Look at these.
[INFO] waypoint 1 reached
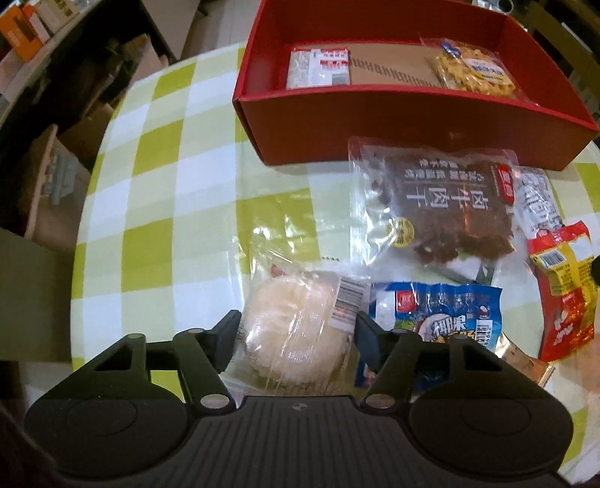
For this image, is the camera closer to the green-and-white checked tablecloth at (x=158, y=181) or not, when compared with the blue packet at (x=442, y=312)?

no

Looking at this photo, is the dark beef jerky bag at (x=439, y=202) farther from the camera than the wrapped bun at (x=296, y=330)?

yes

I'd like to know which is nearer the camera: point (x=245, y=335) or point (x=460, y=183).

Looking at point (x=245, y=335) and point (x=460, y=183), the camera sits closer to point (x=245, y=335).

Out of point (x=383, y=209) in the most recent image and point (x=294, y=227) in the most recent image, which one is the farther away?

Of the pair point (x=383, y=209) in the most recent image and point (x=294, y=227) in the most recent image, the one farther out is point (x=294, y=227) in the most recent image.

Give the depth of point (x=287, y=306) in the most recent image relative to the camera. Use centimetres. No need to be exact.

Point (x=287, y=306) in the most recent image appears at a camera distance of 13 cm.

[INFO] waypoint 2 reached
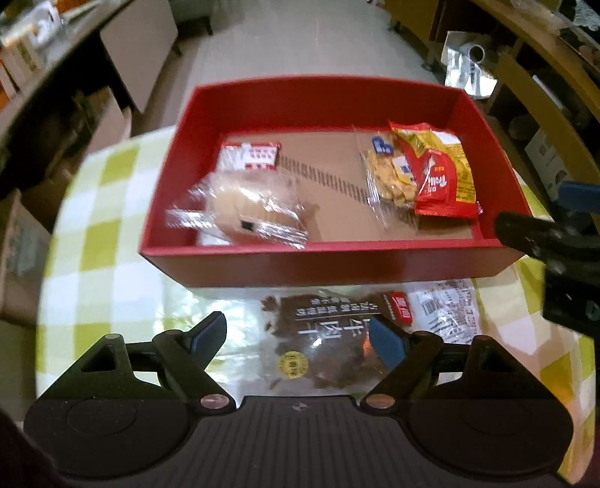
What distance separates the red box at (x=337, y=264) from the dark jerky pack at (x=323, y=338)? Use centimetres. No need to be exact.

A straight line from the red box at (x=337, y=264) to the dark jerky pack at (x=323, y=338) would be 5 cm long.

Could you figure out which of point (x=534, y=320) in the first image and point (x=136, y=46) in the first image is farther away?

Between point (x=534, y=320) in the first image and point (x=136, y=46) in the first image, the one lying at greater depth is point (x=136, y=46) in the first image.

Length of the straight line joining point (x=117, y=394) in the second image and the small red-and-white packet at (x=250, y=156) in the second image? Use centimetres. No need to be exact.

The distance from point (x=117, y=394) in the second image to the small red-and-white packet at (x=250, y=156) in the second image is 25 cm.

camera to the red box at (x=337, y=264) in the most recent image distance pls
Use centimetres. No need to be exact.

In camera coordinates, the red box at (x=337, y=264) in the most recent image has a depth of 18 cm.

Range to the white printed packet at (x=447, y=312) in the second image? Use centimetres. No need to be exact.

The white printed packet at (x=447, y=312) in the second image appears at a camera distance of 19 cm.

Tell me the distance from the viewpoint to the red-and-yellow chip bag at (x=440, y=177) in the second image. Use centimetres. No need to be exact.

Seen from the camera, the red-and-yellow chip bag at (x=440, y=177) in the second image lies at a depth of 20 cm.

